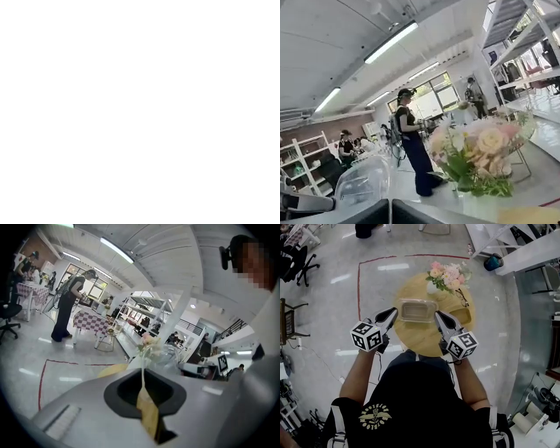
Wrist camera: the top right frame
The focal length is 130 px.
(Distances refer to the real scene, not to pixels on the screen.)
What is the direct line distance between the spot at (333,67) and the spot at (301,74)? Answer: Approximately 0.69 m
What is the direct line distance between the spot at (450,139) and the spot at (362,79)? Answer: Approximately 3.97 m
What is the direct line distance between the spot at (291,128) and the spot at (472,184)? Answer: Approximately 4.81 m
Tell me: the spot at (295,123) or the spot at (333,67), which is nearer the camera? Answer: The spot at (333,67)
